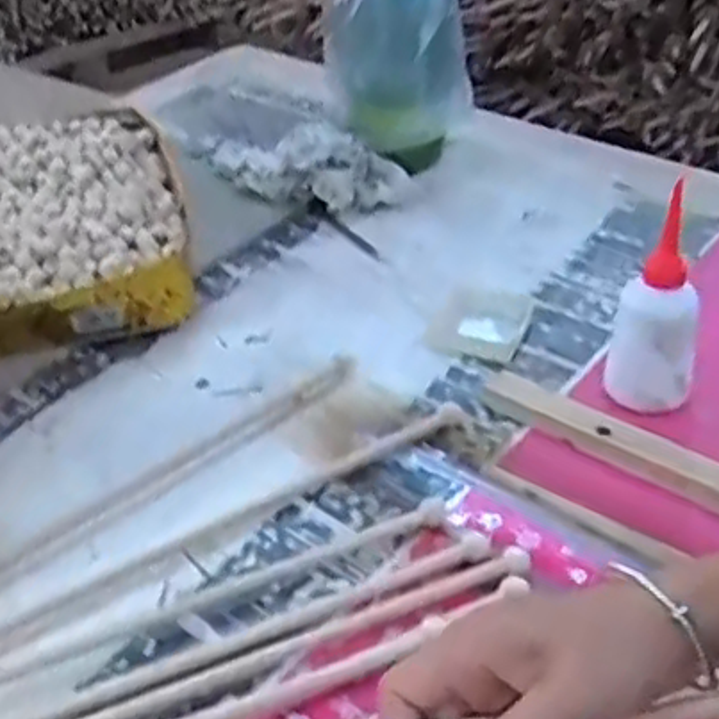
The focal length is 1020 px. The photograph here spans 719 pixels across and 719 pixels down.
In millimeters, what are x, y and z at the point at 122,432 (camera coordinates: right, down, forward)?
(-180, 56, 762)

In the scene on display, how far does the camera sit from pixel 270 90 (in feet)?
4.121

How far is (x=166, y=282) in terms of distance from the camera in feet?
2.712

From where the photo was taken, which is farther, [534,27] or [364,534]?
[534,27]

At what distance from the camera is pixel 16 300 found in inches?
31.36

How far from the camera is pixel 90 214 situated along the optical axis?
90.1 centimetres

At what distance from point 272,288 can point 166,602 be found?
1.197 ft

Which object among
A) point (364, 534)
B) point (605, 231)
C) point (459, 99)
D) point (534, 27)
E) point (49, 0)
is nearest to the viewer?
point (364, 534)

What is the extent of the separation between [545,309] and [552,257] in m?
0.083

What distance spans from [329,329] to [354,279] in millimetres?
82

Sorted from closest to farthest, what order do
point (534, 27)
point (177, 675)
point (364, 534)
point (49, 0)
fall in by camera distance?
point (177, 675) → point (364, 534) → point (534, 27) → point (49, 0)

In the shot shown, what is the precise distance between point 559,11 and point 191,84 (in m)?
0.540

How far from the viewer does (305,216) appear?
3.274 feet

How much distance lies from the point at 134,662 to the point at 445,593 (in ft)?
0.625

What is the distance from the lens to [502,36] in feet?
5.007

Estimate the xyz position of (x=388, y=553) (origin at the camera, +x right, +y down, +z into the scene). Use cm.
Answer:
(1.8, 12.6, 65.8)

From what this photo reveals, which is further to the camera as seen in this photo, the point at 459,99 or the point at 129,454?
the point at 459,99

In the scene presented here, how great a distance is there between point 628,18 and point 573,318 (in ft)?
2.437

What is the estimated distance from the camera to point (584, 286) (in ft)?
2.963

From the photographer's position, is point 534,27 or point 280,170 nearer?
point 280,170

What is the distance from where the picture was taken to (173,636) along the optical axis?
2.006ft

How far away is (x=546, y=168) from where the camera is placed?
1088mm

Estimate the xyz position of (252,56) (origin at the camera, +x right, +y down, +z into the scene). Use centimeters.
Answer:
(-13.9, -39.3, 130.7)
